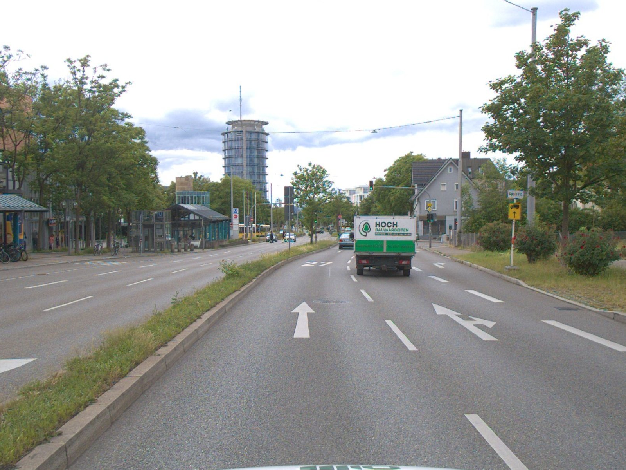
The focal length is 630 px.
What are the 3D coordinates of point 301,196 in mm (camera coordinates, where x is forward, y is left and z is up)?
(56964, 990, 3290)

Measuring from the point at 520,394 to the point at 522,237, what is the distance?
2264 cm

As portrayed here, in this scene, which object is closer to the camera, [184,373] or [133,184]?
[184,373]

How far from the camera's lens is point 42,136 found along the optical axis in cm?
5293

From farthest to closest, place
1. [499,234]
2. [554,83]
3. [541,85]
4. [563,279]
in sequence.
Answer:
[499,234], [554,83], [541,85], [563,279]

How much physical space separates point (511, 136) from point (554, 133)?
11.4 feet

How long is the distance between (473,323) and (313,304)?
3773 millimetres

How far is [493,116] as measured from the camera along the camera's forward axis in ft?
75.8

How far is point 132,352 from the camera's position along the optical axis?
22.6ft

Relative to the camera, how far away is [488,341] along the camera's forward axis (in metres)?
9.14

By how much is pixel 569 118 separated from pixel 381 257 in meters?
8.29

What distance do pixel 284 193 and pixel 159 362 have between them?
3263cm

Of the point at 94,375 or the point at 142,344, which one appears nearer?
the point at 94,375

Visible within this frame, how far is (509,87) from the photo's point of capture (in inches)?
953

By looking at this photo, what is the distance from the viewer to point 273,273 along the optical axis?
2352 centimetres

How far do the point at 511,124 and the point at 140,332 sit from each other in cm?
1874

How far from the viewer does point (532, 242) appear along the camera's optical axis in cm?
2715

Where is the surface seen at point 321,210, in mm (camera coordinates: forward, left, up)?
(63140, -821, 2335)

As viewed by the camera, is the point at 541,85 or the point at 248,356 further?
the point at 541,85

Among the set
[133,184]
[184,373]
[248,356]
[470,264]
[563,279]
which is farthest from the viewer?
[133,184]

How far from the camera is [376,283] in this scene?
19.8 metres

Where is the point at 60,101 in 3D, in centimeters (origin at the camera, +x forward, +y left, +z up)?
(5048, 2011, 1014)

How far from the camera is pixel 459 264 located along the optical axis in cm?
3099
